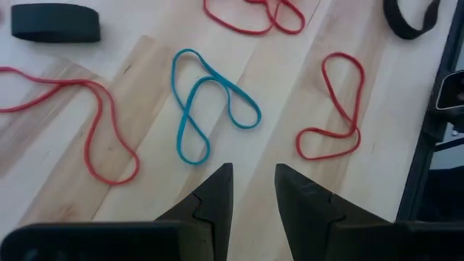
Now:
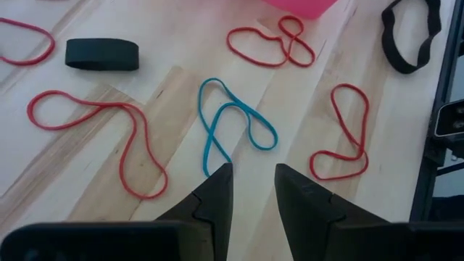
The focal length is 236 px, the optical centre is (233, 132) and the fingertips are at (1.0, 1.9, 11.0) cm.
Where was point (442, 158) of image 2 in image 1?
[442, 133]
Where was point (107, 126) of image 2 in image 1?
[68, 106]
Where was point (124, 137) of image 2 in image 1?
[88, 118]
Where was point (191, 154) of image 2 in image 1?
[164, 134]
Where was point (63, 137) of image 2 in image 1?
[18, 120]
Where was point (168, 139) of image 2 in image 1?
[138, 120]
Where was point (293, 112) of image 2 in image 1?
[278, 86]
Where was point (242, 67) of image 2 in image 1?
[221, 35]
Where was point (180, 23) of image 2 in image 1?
out of view
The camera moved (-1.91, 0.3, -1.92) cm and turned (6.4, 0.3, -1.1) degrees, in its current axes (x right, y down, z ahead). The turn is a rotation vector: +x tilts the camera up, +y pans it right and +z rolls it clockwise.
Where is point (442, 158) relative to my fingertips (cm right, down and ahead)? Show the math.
Same point in image 1: (442, 133)
Lens distortion: small
Corrected for the turn = (442, 133) rotated by (-6.4, -0.3, 1.1) degrees = (441, 163)
Shift in y = 163 - 158 = 5 px, too small to triangulate
Depth ≈ 25.3 cm
Right of the camera ≈ 22.7 cm
Down from the camera ≈ 2.8 cm
From the fingertips = (right, down, depth) - fingertips = (22.7, 2.8, 25.3) - (1.0, 1.9, 11.0) = (21.7, 0.9, 14.3) cm
Would closing now pinch that exact spot? no
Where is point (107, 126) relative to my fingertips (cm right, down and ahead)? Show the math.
Same point in image 1: (68, 106)
Lens distortion: small
Corrected for the turn = (68, 106) rotated by (-6.4, -0.3, 1.1) degrees = (68, 129)
Shift in x = 68 - 107 = -39 px
Pixels from centre = 68 - 233 = -165 px
Depth = (focal length · move right - pixels from centre · move ahead) / shift = (236 · (-1.91) - (-165) · (-1.92)) / (-39) = (-450.76 - 316.8) / (-39) = -767.56 / (-39) = 19.7 cm
Right of the camera ≈ -10.7 cm
Down from the camera ≈ -0.5 cm
From the fingertips = (right, down, depth) - fingertips = (-10.7, -0.5, 19.7) - (1.0, 1.9, 11.0) = (-11.7, -2.4, 8.7) cm
Would closing now pinch that exact spot? no
